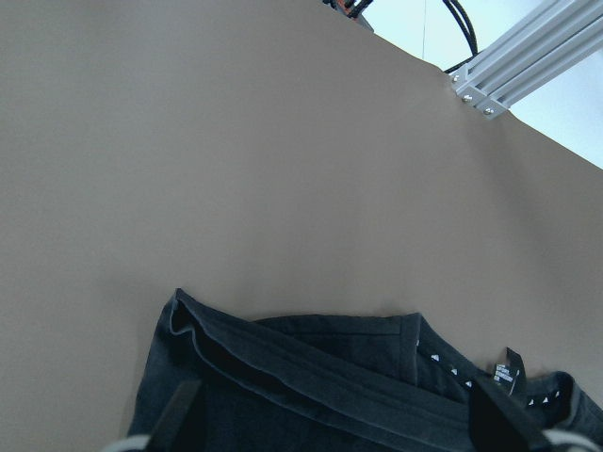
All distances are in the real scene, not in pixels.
If I drew a straight line from the spot at [74, 24] to the spot at [112, 385], how long would it be? Tell me briefly.
=> Somewhere around 255 millimeters.
If I drew a straight line from the spot at [550, 174] to the spot at [113, 251], how long would it be? Tell me briefly.
=> Somewhere around 518 millimeters.
If I drew a straight line from the spot at [311, 198] to the spot at [500, 239], how long would it be? Tell me briefly.
=> Somewhere around 228 millimeters.
Distance of the spot at [112, 385] from the lens? Tell me briefly.
=> Roughly 242 millimeters from the viewpoint.
I want to know how far the spot at [311, 198] is from the camera. Tell me briefly.
=> Looks like 361 millimeters.
